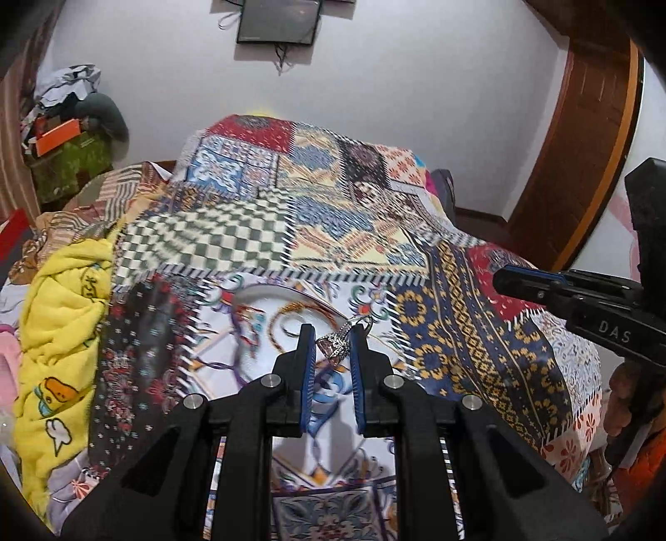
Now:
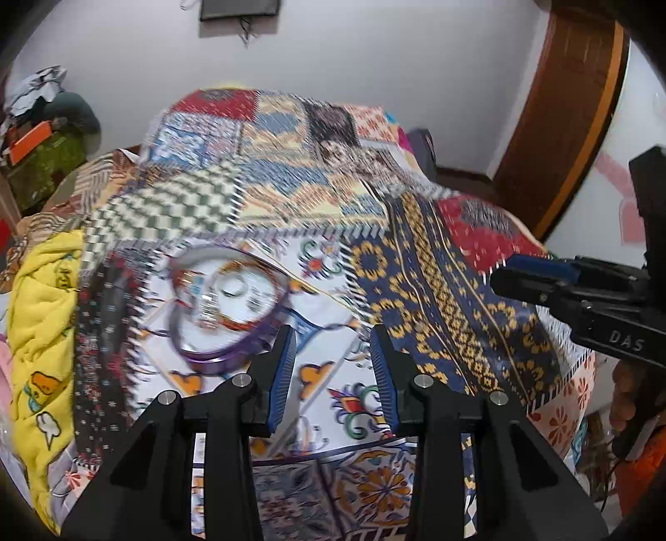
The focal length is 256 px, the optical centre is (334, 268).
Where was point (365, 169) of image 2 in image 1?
[396, 212]
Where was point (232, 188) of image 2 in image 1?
[284, 227]
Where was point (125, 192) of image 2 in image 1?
[161, 210]
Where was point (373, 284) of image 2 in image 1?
[415, 330]
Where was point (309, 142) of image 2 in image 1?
[343, 180]
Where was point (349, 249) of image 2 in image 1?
[394, 296]
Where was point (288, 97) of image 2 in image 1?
[322, 132]
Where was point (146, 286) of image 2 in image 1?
[197, 316]
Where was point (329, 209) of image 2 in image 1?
[377, 257]
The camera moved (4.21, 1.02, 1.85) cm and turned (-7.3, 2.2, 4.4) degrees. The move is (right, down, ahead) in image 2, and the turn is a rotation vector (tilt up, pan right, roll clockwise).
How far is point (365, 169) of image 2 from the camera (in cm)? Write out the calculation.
Match in image 1: (396, 212)
Lens distortion: small
Corrected for the turn = (396, 212) rotated by (7.3, -2.2, -4.4) degrees = (382, 173)
Parallax in x = 382 − 365 = 17 px
Pixels from centre = 382 − 334 = 48 px
Depth = (focal length × move right − pixels from centre × move ahead) ÷ parallax = (256 × 4.21 − 48 × 1.85) ÷ 17 = (1077.76 − 88.8) ÷ 17 = 988.96 ÷ 17 = 58.2 cm
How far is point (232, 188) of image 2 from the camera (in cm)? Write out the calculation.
Match in image 1: (284, 227)
Lens distortion: too large to triangulate
Depth by eye ≈ 27.4 cm
